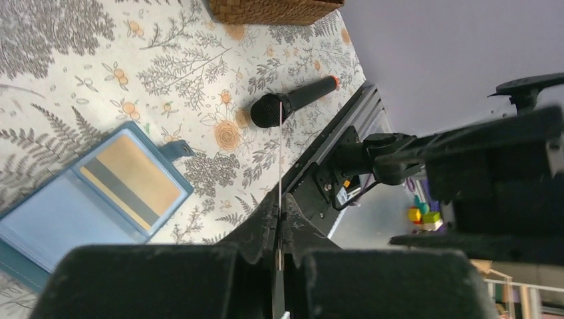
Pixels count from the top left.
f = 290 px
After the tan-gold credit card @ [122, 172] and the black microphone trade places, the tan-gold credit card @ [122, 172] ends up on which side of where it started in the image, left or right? right
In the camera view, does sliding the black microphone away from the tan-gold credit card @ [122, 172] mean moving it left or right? right
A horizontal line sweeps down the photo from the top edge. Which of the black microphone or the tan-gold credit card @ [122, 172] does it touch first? the black microphone
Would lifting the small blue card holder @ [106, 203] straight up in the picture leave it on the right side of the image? no
